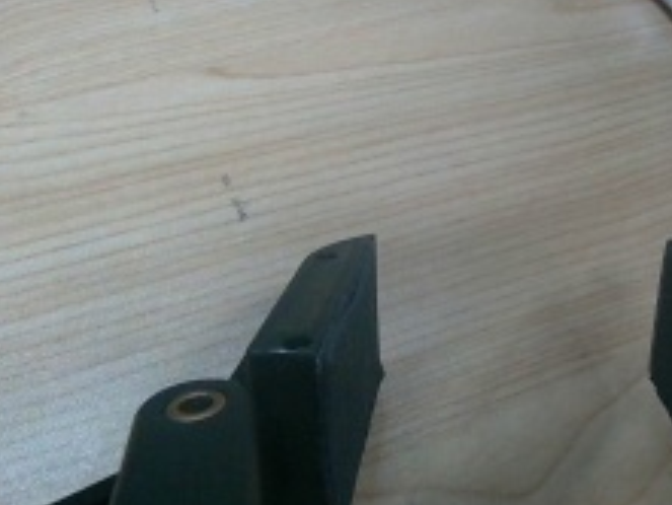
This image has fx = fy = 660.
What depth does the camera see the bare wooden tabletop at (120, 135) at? 0.144 meters
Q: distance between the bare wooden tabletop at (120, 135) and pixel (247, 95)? 0.027 meters
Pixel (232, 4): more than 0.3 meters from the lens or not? No
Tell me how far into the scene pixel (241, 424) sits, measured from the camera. 0.067 meters
